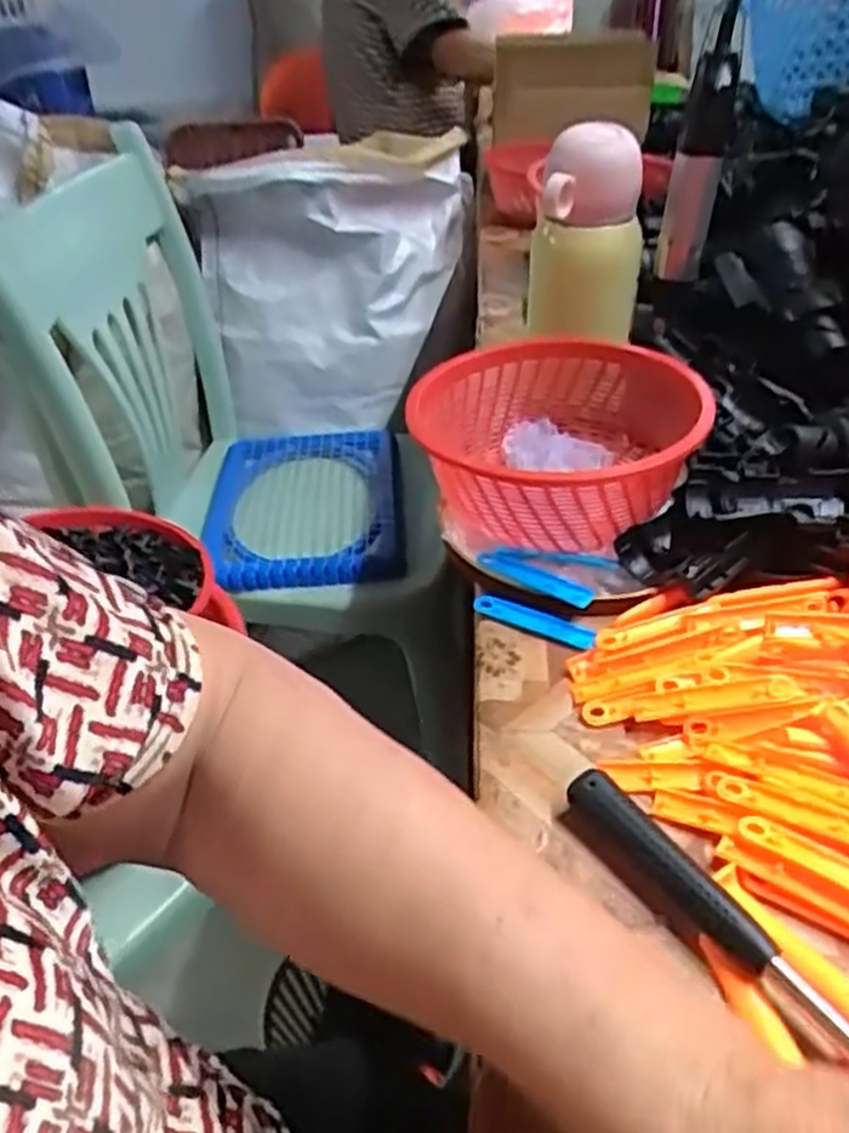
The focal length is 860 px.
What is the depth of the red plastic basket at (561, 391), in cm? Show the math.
Edges: (406, 420), (715, 420)
Physical span: about 20.0 cm
Span in pixels = 715 - 406 = 309 px
Distance from the camera = focal length * physical span / span in pixels = 860 * 20.0 / 309 = 55.7 cm
